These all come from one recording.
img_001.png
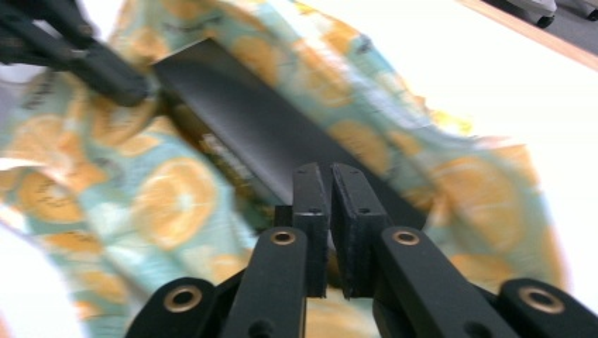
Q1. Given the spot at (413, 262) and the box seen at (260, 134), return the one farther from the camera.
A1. The box seen at (260, 134)

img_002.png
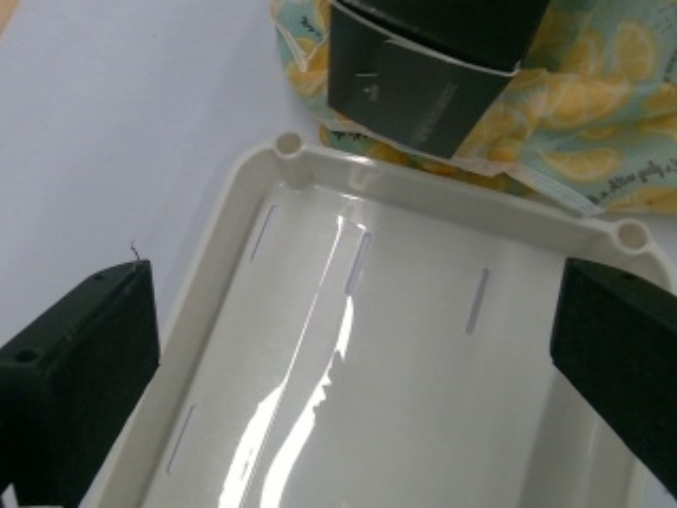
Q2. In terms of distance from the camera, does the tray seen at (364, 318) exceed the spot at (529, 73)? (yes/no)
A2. Yes

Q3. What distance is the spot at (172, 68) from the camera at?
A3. 29.1 cm

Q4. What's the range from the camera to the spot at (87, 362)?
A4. 6.7 cm

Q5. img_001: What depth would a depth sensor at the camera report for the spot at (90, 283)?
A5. 14.6 cm

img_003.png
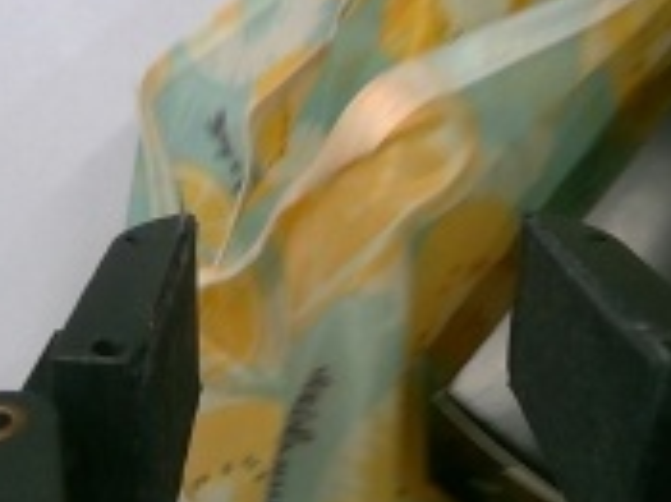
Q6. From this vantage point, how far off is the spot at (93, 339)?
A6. 7.5 cm

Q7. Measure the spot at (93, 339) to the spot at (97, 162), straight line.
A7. 19.0 cm

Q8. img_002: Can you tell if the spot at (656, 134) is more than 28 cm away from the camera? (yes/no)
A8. No

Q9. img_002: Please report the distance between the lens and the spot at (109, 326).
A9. 7.3 cm

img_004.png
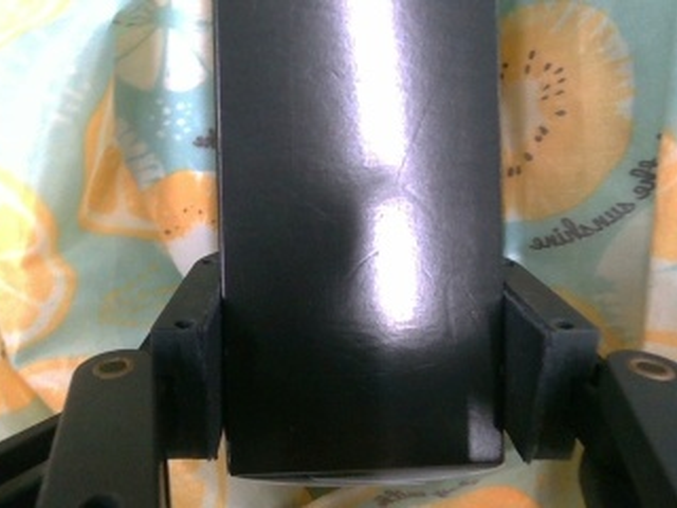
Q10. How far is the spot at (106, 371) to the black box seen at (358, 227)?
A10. 4.8 cm

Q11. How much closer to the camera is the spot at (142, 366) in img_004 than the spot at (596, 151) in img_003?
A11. 11.0 cm

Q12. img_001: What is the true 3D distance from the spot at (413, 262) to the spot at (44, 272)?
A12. 20.2 cm

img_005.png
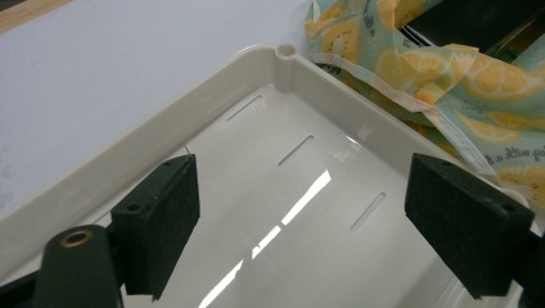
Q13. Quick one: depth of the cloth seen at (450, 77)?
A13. 14.1 cm

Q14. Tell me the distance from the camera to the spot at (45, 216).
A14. 16.2 cm

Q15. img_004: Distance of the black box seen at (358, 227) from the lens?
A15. 8.5 cm

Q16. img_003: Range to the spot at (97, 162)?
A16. 25.5 cm

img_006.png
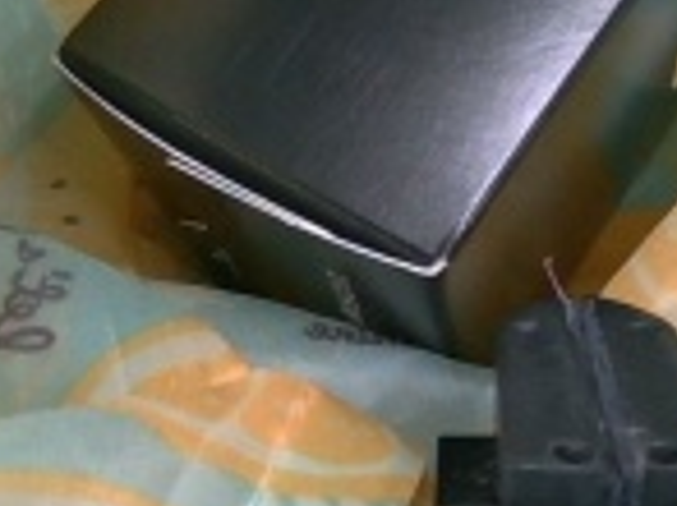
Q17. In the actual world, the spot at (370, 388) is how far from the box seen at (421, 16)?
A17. 3.8 cm

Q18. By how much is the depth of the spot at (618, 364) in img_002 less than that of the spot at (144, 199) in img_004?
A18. 3.7 cm

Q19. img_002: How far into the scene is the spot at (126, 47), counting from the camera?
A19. 29.8 cm

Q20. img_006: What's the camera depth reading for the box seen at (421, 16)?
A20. 10.3 cm

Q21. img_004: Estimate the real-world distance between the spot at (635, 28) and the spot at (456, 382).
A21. 7.4 cm

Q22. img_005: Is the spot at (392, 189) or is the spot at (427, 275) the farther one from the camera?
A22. The spot at (392, 189)

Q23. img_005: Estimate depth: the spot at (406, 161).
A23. 17.8 cm

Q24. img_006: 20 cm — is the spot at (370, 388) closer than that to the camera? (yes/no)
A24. Yes

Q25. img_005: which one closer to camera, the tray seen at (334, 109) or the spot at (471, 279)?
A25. The spot at (471, 279)

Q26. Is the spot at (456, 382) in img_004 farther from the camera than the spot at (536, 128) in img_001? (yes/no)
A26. No

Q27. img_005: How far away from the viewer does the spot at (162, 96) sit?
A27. 23.2 cm

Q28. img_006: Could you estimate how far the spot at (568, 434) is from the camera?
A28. 7.9 cm

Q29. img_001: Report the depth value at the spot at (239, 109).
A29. 18.0 cm

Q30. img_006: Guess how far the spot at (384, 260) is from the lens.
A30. 9.5 cm

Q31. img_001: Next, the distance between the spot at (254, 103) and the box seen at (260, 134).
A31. 2.4 cm

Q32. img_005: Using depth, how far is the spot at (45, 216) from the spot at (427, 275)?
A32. 22.5 cm

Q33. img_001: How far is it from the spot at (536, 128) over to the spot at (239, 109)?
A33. 25.8 cm

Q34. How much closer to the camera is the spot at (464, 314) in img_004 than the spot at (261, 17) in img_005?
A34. 19.2 cm

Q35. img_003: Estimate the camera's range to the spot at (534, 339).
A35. 10.0 cm

